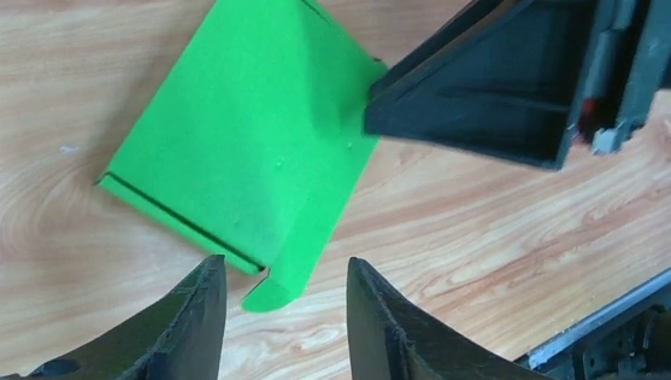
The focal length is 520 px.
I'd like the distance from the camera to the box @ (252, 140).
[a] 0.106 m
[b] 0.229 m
[b]
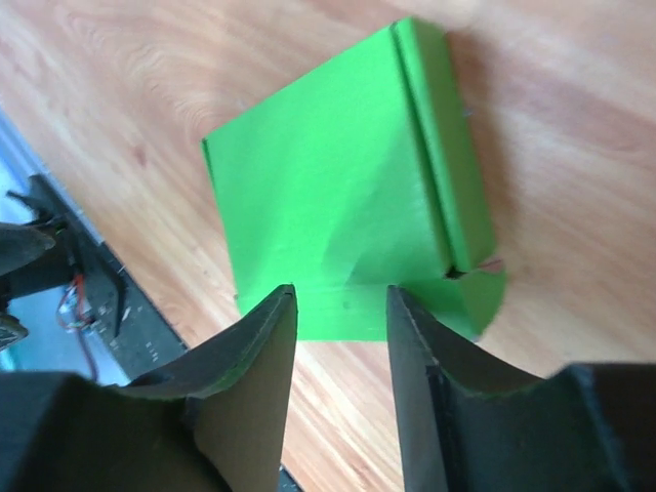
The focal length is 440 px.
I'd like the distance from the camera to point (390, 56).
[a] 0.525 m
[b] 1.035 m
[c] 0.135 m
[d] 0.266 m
[c]
